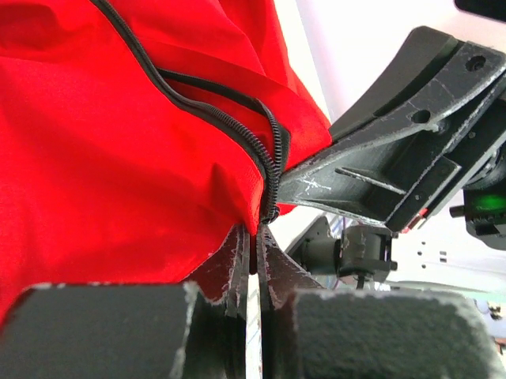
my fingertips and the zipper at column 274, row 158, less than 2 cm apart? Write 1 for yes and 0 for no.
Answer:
0
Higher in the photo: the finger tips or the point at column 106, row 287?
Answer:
the finger tips
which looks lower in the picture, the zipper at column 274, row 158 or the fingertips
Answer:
the fingertips
